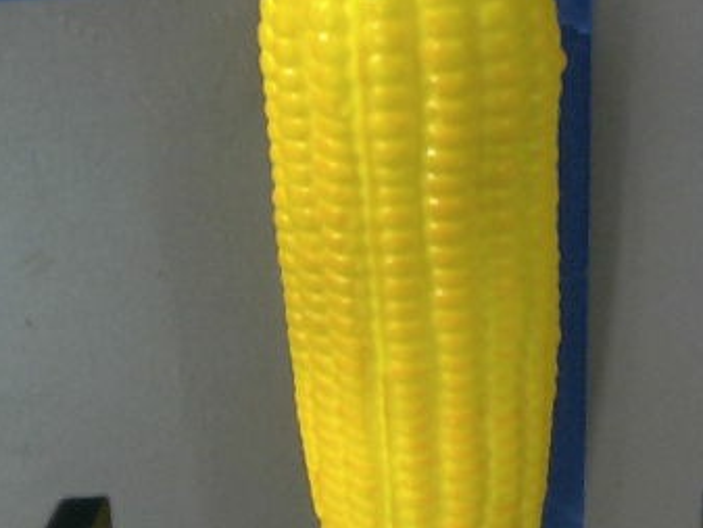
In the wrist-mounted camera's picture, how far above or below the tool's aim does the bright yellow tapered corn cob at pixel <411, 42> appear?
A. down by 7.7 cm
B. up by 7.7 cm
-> B.
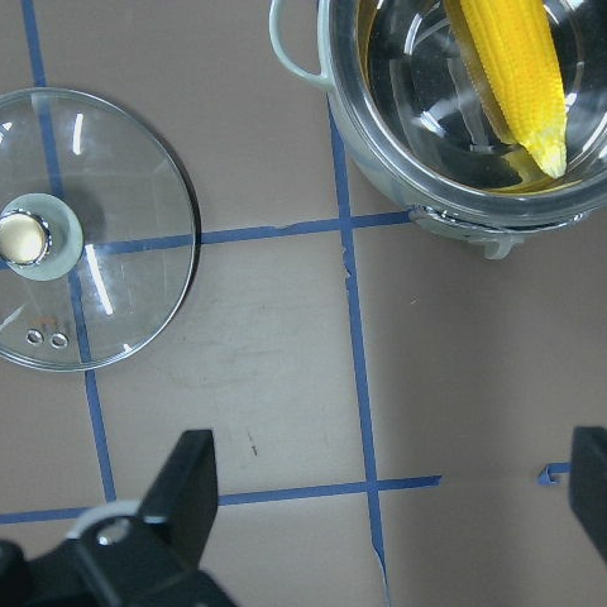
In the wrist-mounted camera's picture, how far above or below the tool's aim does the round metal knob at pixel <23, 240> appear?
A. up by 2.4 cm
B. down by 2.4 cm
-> A.
